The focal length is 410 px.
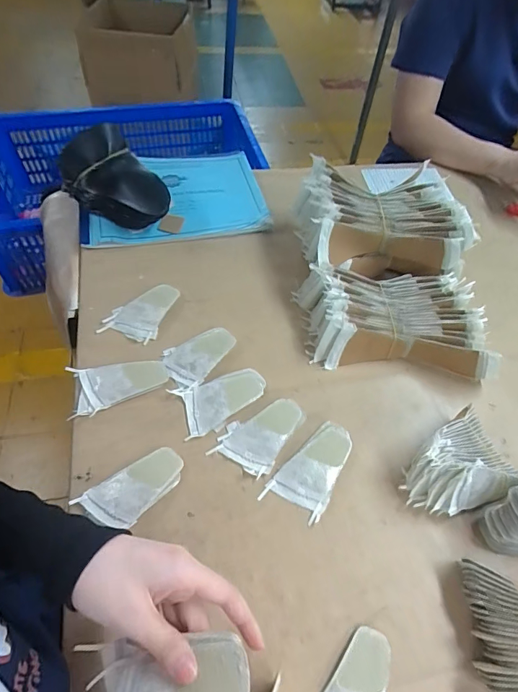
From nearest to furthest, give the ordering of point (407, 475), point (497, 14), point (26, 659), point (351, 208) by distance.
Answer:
point (26, 659) → point (407, 475) → point (351, 208) → point (497, 14)

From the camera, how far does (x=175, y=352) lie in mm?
511

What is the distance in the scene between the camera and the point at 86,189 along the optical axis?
1.911ft

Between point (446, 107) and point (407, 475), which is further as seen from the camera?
point (446, 107)

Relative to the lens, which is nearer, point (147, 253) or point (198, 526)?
point (198, 526)

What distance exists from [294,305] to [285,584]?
34.3 cm

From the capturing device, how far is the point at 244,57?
199.7 centimetres

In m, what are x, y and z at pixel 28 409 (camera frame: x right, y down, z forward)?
(-0.691, 0.189, 1.217)

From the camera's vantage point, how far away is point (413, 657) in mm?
353

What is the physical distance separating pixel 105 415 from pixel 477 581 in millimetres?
402

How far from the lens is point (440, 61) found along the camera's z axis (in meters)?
0.757

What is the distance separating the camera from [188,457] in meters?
0.436

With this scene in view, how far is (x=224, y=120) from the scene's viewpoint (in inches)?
38.74

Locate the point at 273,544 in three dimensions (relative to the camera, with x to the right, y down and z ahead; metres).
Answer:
(0.014, 0.192, 0.394)

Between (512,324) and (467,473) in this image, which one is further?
(512,324)

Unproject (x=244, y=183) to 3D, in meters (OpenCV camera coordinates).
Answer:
(-0.024, -0.272, 0.679)

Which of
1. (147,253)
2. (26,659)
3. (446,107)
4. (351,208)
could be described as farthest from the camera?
(446,107)

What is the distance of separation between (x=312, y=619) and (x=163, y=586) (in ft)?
0.548

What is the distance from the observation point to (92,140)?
58.5 cm

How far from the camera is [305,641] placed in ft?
1.153

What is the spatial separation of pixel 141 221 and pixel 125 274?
8.4 cm

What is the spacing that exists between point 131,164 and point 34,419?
2.994 ft

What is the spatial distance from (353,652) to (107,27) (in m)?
1.501
